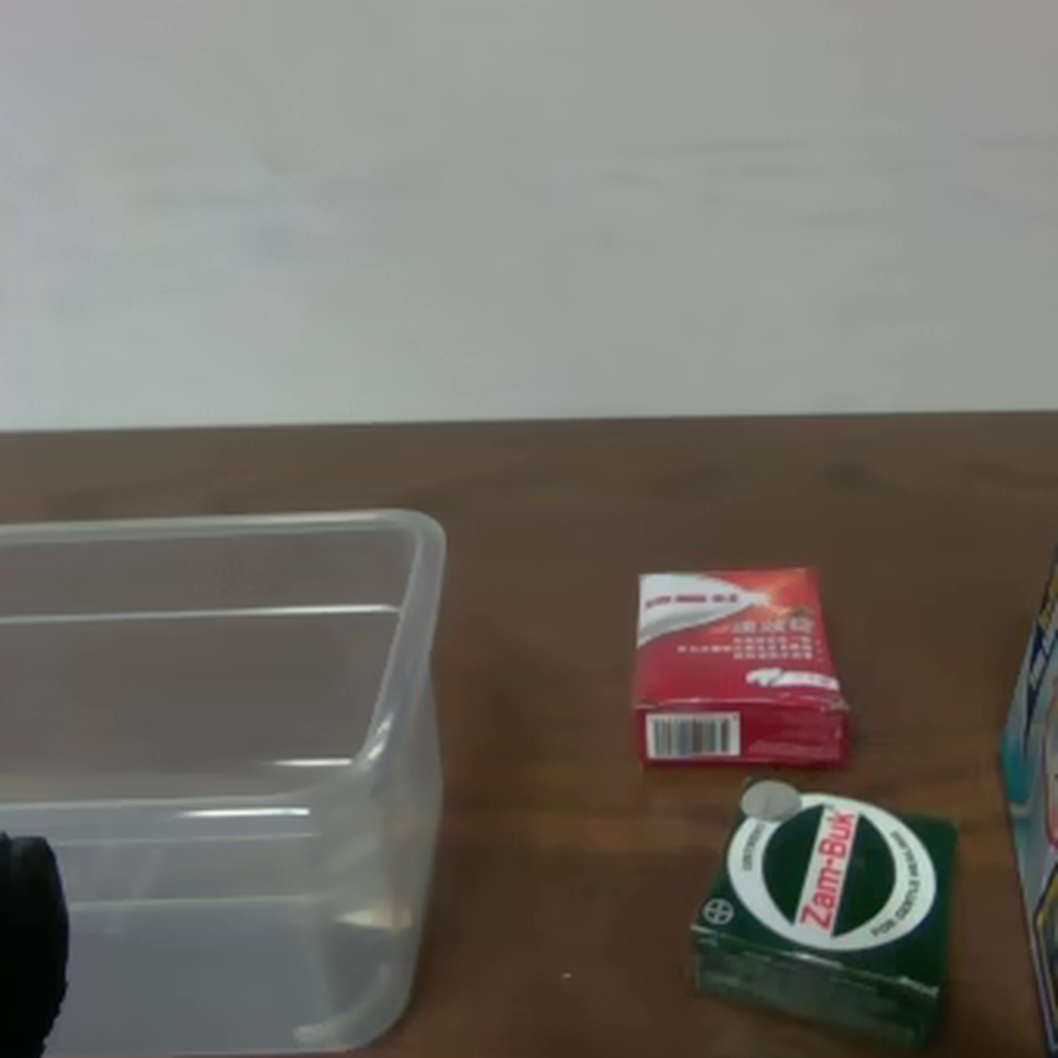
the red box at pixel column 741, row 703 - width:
66 mm
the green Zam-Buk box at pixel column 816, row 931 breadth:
59 mm
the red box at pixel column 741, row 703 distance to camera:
330 mm
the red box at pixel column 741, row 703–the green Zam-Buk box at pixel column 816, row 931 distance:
87 mm
